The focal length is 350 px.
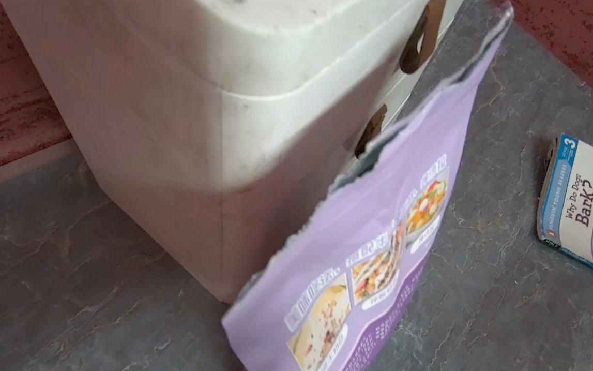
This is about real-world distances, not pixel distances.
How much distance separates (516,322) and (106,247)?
0.403m

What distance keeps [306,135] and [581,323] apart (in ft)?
1.274

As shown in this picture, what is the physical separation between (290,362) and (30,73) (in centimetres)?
33.0

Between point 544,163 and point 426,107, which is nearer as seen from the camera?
point 426,107

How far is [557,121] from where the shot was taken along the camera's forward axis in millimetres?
519

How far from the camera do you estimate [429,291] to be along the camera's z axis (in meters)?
0.344

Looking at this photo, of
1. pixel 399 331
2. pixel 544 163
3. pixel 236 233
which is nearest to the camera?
pixel 236 233

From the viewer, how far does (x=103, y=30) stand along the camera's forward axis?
137 mm

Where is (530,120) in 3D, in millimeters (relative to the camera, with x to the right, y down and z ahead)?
(324, -81, 509)

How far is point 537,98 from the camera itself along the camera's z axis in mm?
538

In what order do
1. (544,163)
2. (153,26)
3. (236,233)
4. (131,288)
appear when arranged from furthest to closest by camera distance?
(544,163) → (131,288) → (236,233) → (153,26)

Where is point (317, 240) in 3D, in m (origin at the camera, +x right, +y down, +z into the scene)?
(0.007, 0.019, 0.125)

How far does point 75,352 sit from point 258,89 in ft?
0.876

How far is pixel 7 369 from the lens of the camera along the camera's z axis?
0.797 ft

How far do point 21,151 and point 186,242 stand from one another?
236 mm

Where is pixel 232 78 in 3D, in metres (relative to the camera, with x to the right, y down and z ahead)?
(-0.020, -0.029, 0.108)

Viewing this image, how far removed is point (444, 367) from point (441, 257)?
0.104 m

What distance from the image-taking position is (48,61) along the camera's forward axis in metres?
0.202

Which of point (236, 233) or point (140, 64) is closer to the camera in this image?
point (140, 64)

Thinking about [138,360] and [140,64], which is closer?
[140,64]

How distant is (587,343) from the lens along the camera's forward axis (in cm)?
34.8

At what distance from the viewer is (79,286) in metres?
0.284

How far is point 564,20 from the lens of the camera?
63.4 cm
